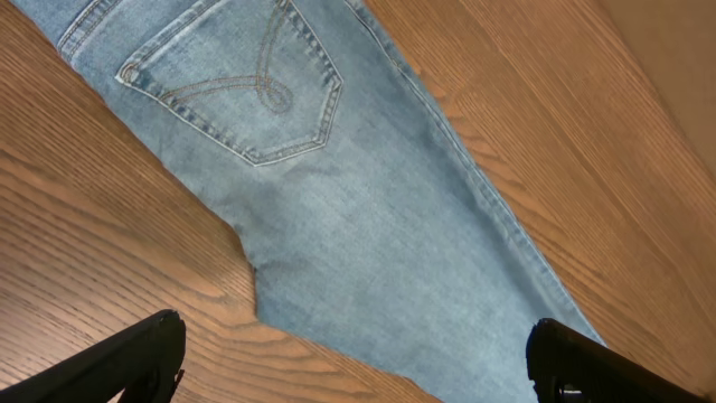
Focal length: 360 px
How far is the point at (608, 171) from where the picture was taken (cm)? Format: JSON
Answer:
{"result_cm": 47.3}
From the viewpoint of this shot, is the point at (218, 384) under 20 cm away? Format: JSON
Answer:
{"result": false}
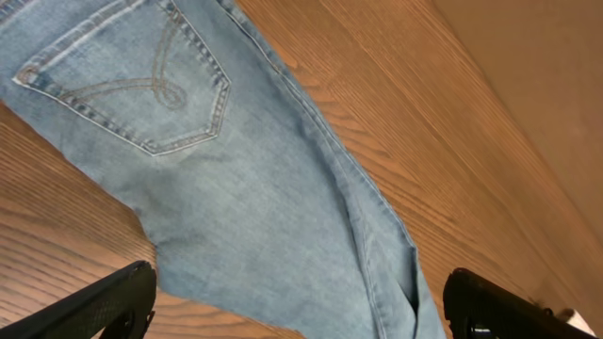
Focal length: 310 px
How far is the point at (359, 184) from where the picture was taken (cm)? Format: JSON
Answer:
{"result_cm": 42.1}
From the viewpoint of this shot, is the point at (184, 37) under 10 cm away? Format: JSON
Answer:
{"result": false}
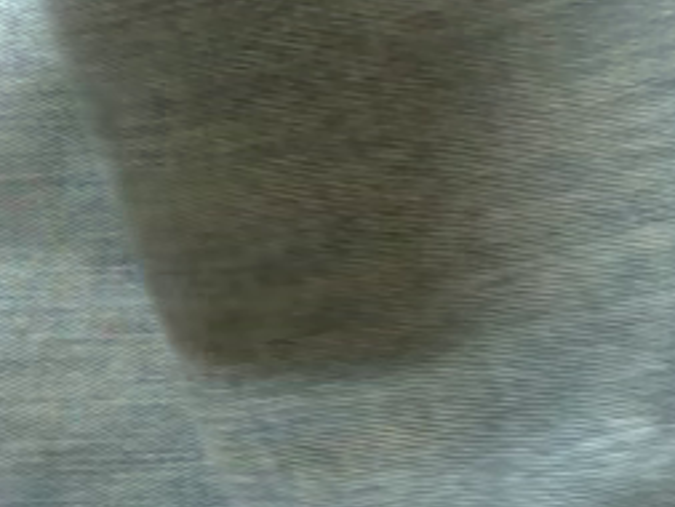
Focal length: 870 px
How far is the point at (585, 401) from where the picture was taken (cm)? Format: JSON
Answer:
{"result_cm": 12.8}
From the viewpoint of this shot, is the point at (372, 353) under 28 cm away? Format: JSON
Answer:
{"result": true}
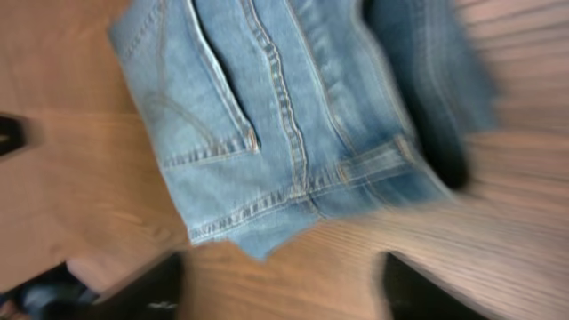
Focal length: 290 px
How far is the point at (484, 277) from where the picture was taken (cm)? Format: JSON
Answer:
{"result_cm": 18.1}
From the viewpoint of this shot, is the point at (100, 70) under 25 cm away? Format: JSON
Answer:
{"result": false}
